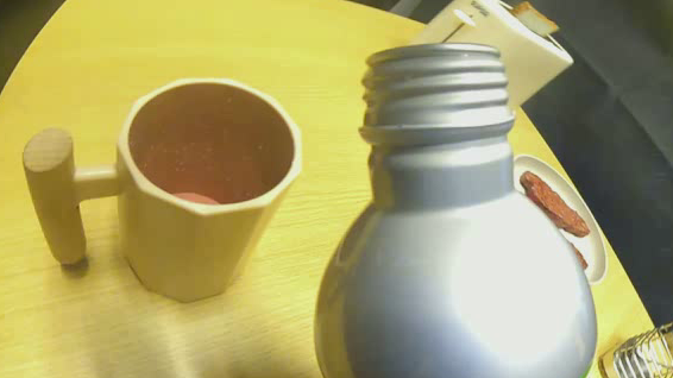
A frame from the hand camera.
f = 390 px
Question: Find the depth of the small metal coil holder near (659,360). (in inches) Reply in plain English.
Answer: That's 10.5 in.

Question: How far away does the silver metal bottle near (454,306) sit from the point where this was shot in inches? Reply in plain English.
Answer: About 2.4 in from the camera.

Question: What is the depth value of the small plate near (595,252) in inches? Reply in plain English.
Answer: About 17.2 in from the camera.

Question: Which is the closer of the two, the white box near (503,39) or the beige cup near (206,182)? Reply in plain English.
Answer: It's the beige cup.

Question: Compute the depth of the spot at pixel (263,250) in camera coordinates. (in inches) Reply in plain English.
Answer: Its depth is about 11.2 in.

